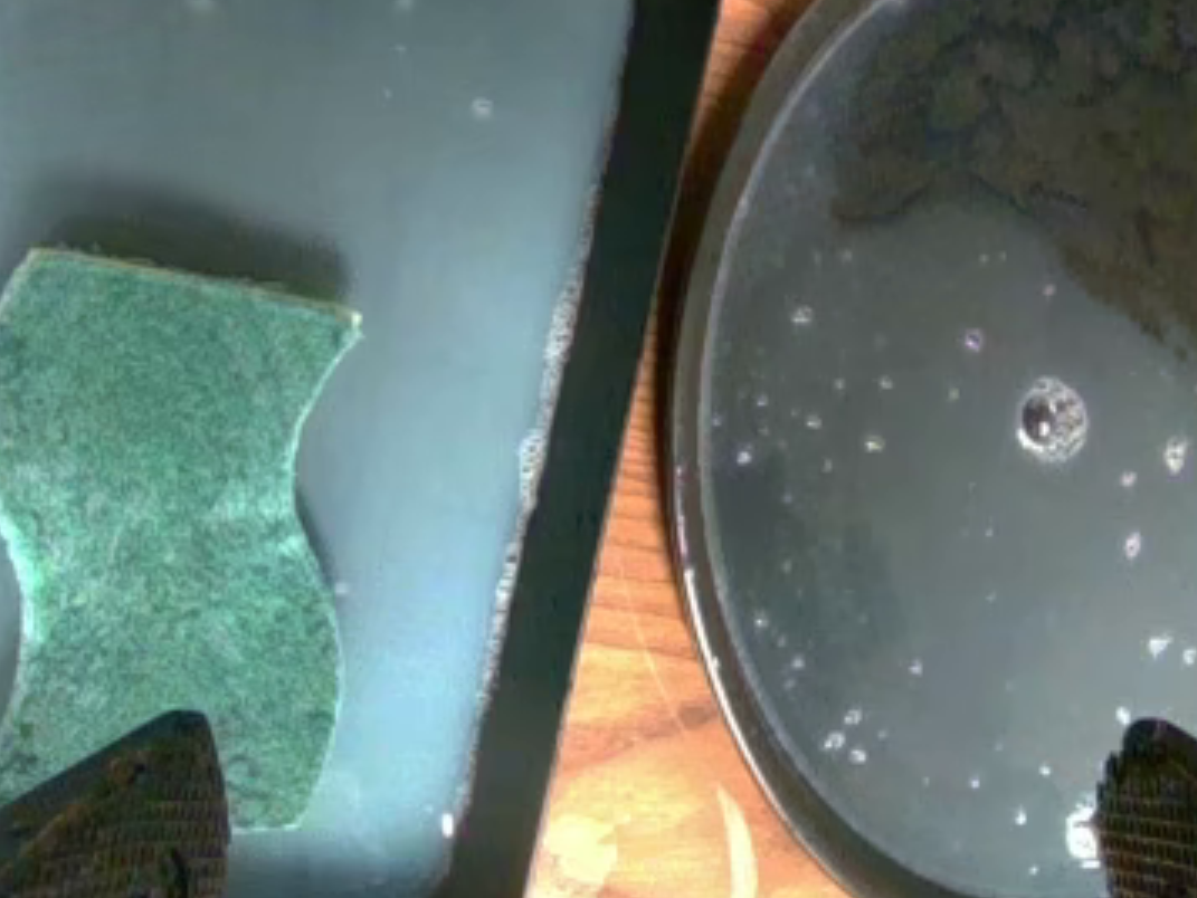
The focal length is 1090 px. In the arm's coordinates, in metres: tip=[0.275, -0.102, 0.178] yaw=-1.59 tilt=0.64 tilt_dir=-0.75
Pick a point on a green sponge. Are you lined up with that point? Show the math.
Green sponge: at (159, 574)
Going straight down, the gripper lands at: (322, 534)
Gap right in the picture ≈ -0.036 m
Gap up in the picture ≈ -0.004 m
Picture right, in the arm's axes = (cos(yaw), sin(yaw)) = (cos(-1.59), sin(-1.59)) = (-0.019, -1.000)
Picture up, in the arm's axes = (-sin(yaw), cos(yaw)) = (1.000, -0.019)
Move = gap right · picture right + gap up · picture up = -0.036 · (-0.019, -1.000) + (-0.004) · (1.000, -0.019) = (-0.003, 0.036) m
Target = tip + move = (0.275, -0.102) + (-0.003, 0.036) = (0.272, -0.066) m
Distance to move = √((-0.003)² + 0.036²) = 0.036 m
Lined up (within 0.02 m)? 0.036 ≥ 0.02, so no
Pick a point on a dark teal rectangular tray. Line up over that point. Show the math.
Dark teal rectangular tray: at (628, 185)
Going straight down, the gripper lands at: (322, 534)
Gap right in the picture ≈ 0.072 m
Gap up in the picture ≈ 0.087 m
Picture right, in the arm's axes = (cos(yaw), sin(yaw)) = (cos(-1.59), sin(-1.59)) = (-0.019, -1.000)
Picture up, in the arm's axes = (-sin(yaw), cos(yaw)) = (1.000, -0.019)
Move = gap right · picture right + gap up · picture up = 0.072 · (-0.019, -1.000) + 0.087 · (1.000, -0.019) = (0.086, -0.074) m
Target = tip + move = (0.275, -0.102) + (0.086, -0.074) = (0.361, -0.176) m
Distance to move = √(0.086² + (-0.074)²) = 0.113 m
Lined up to begin with (within 0.02 m)? 0.113 ≥ 0.02, so no
